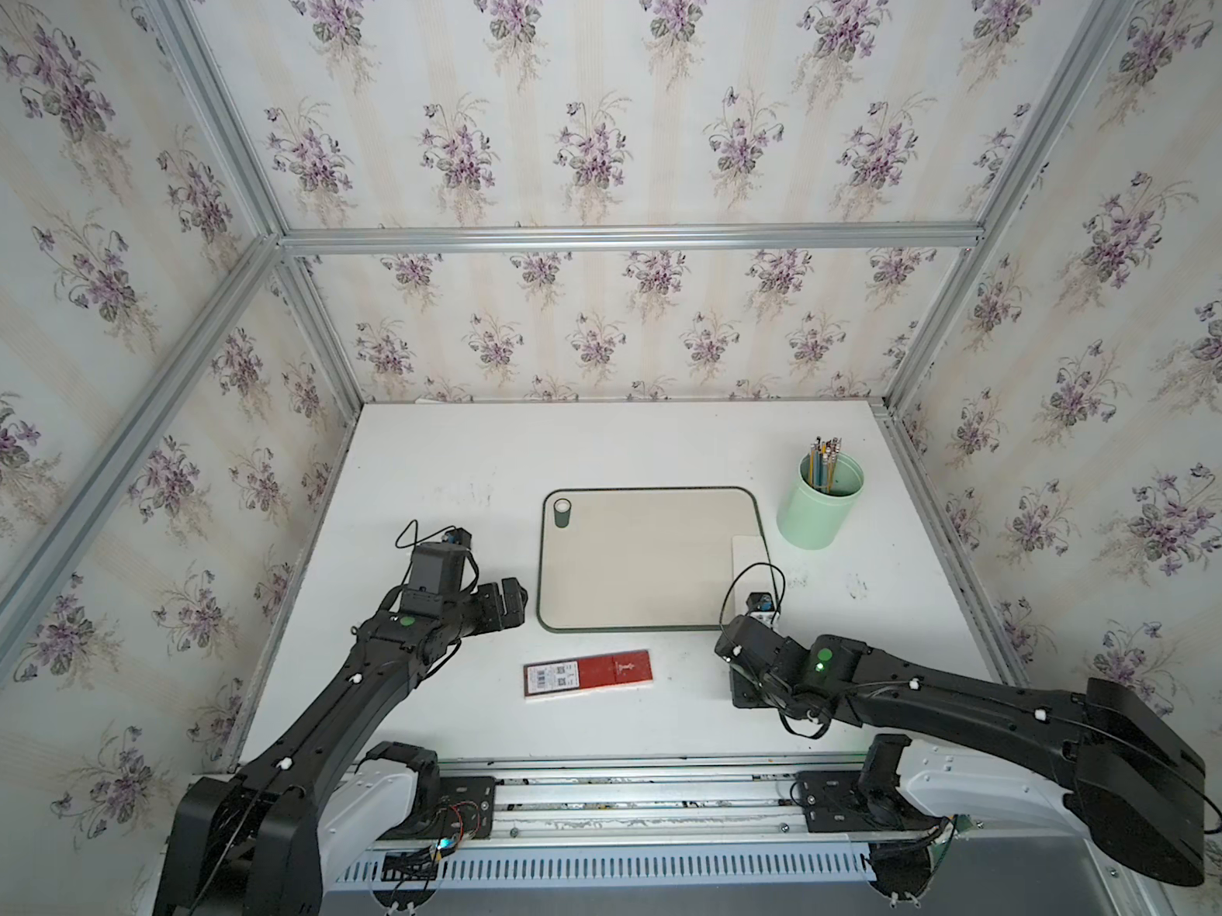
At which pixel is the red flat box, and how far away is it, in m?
(602, 673), 0.848 m
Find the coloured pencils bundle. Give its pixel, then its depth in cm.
(823, 453), 90.7 cm
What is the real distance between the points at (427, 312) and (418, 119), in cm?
35.3
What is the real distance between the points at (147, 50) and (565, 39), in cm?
53.3
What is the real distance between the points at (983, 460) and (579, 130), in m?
0.908
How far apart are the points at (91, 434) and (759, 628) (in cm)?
79.0
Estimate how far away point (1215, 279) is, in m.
0.653
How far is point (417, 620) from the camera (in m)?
0.623
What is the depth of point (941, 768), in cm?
59.9
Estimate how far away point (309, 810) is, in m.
0.405
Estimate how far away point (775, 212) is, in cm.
98.0
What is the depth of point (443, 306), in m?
1.104
